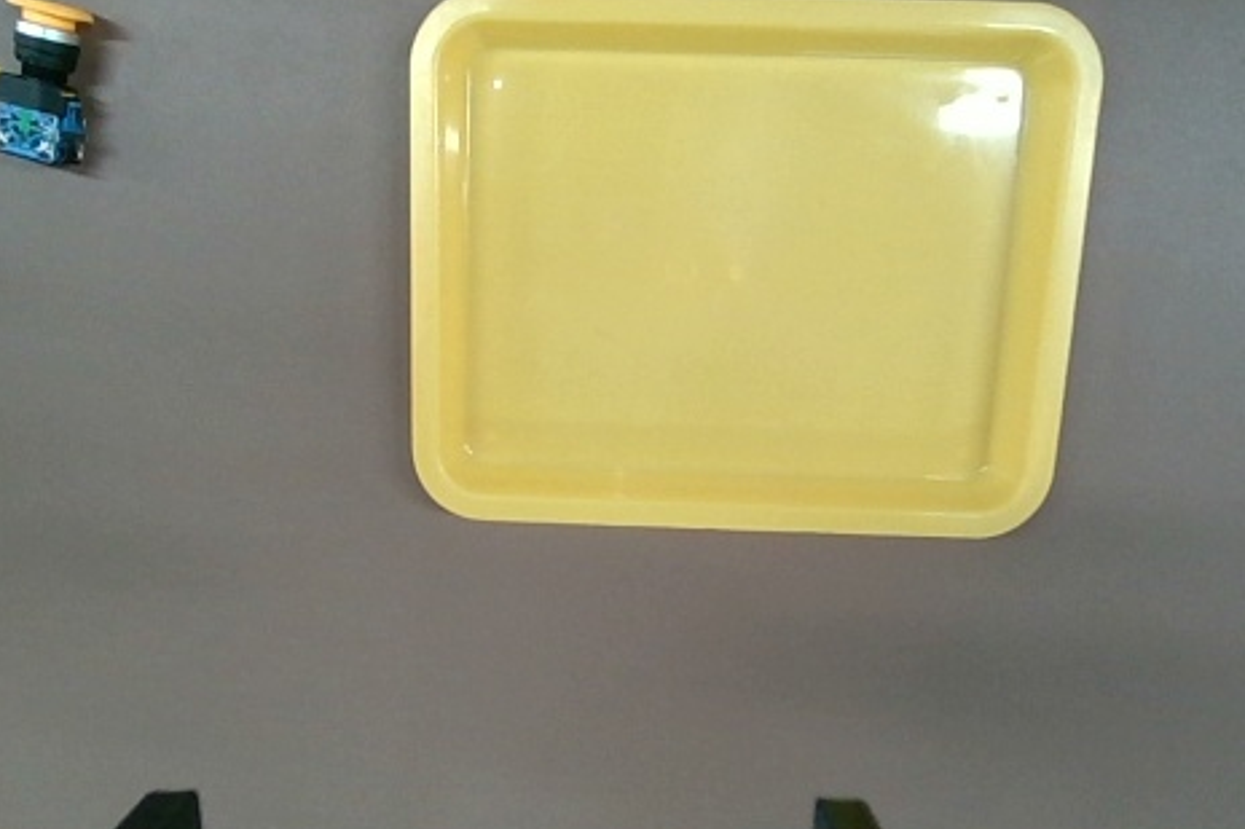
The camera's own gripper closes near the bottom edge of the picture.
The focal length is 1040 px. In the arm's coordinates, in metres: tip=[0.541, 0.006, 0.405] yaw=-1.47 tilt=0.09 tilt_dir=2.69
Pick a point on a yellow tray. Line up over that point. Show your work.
Yellow tray: pixel (749, 245)
Spot straight below the gripper: (593, 412)
Error right in the picture ≈ 0.082 m
Error up in the picture ≈ 0.088 m
Picture right, in the arm's axes = (cos(yaw), sin(yaw)) = (cos(-1.47), sin(-1.47)) = (0.101, -0.995)
Picture up, in the arm's axes = (-sin(yaw), cos(yaw)) = (0.995, 0.101)
Move = error right · picture right + error up · picture up = 0.082 · (0.101, -0.995) + 0.088 · (0.995, 0.101) = (0.096, -0.073) m
Goal = tip + move = (0.541, 0.006) + (0.096, -0.073) = (0.637, -0.067) m
Distance to move = √(0.096² + (-0.073)²) = 0.121 m
Lined up to begin with (within 0.02 m)? 0.121 ≥ 0.02, so no
